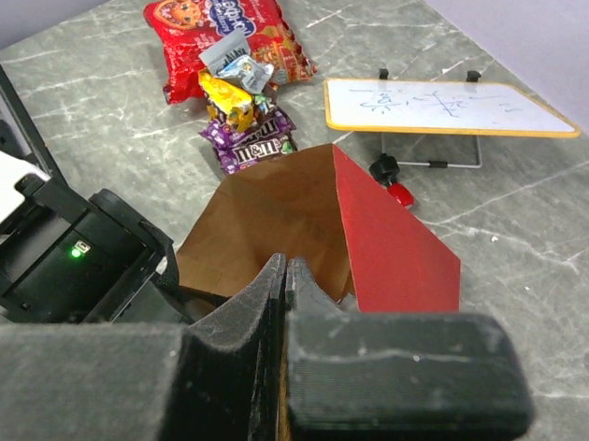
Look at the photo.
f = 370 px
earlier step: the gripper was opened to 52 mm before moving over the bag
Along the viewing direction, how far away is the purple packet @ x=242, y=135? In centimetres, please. 53.0
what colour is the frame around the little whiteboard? the frame is yellow.
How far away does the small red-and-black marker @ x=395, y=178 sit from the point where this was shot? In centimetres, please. 51.9
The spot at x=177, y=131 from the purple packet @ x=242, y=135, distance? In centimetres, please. 12.4
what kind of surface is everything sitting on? it's all on a grey, marble-look surface with pale veins.
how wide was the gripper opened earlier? 52 mm
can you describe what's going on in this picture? a robot gripper is hovering over an open paper bag or box that's red outside and brown inside, with another black robot arm coming in from the left. behind it there's a pile of packaged snacks and a small whiteboard with some scribbles on it. a small red and black object sits by the whiteboard's stand.
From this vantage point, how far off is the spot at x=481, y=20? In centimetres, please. 61.9
